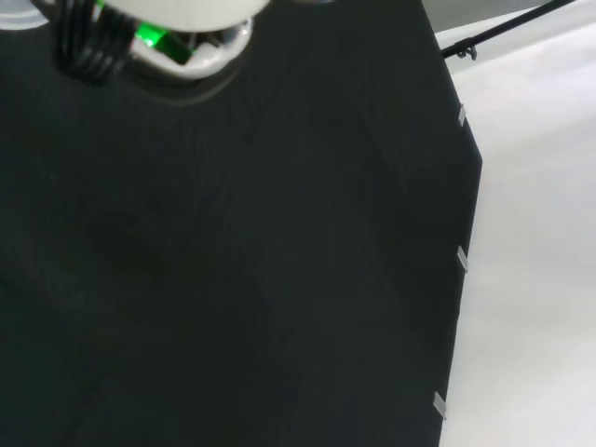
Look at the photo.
Find the depth of point (444,243). In cm, please. Leave out the unit.
84.7
the depth at point (182,165)? In cm, please. Leave out the unit.
41.3
Camera distance of point (561,91)? In cm, please. Leave out the unit.
104.8
Which of point (508,106) and point (92,196) is at the front, depth-wise?
point (92,196)
I want to know how far point (466,233) is from the camera. In cm, please. Leave out the unit.
93.5
